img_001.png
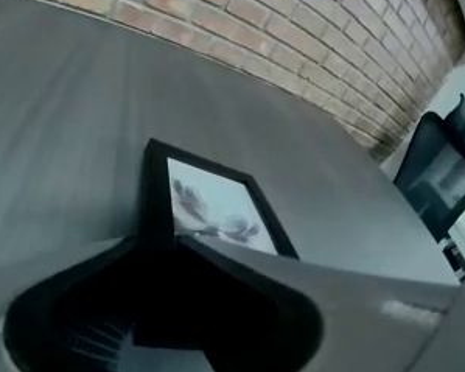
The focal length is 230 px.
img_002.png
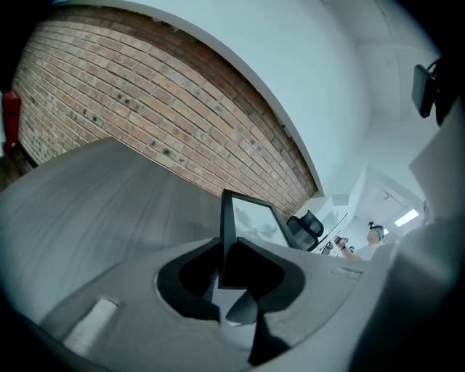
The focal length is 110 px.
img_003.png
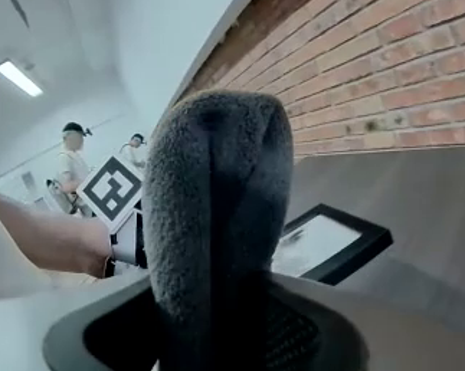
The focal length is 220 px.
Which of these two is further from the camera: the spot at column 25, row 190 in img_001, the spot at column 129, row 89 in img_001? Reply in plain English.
The spot at column 129, row 89 in img_001, it's more distant.

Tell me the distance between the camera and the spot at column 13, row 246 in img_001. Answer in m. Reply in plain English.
Roughly 0.102m.

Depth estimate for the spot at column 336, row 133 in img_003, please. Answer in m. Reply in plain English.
About 0.783m from the camera.

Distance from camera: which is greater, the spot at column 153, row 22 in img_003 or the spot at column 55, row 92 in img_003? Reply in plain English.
The spot at column 55, row 92 in img_003 is deeper.

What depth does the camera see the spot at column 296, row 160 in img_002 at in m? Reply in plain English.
Around 0.875m.

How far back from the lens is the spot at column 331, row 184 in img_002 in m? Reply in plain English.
1.026m, roughly.

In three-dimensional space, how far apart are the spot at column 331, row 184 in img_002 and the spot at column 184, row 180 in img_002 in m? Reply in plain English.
approx 1.516m

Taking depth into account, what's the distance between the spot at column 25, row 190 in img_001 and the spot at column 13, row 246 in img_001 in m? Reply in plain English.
I get 0.042m.

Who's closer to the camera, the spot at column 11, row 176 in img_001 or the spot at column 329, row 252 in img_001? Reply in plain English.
The spot at column 11, row 176 in img_001, it seems.

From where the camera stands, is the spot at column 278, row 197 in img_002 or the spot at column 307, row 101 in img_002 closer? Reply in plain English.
The closer one is the spot at column 307, row 101 in img_002.

